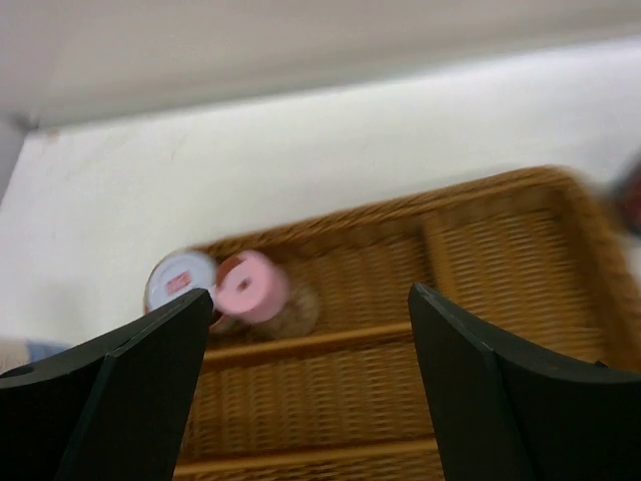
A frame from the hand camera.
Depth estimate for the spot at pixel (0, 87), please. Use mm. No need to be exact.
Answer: ~572 mm.
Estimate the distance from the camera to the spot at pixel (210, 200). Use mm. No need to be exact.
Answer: ~465 mm.
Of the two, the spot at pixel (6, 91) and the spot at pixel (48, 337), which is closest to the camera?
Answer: The spot at pixel (48, 337).
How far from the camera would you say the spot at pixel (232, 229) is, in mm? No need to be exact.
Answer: ~443 mm.
